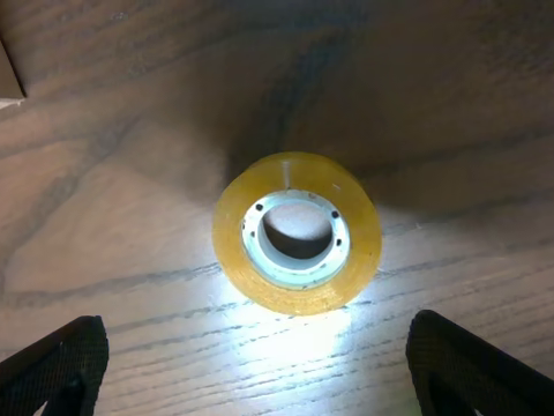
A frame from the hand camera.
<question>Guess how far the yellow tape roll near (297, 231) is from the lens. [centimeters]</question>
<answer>14.1</answer>
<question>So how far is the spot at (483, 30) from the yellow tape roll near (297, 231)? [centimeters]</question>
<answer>8.8</answer>
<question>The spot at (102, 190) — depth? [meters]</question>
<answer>0.148</answer>
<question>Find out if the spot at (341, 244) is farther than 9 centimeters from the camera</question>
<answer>Yes</answer>
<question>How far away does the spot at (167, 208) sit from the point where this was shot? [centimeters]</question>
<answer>14.6</answer>
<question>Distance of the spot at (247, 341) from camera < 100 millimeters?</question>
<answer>No</answer>
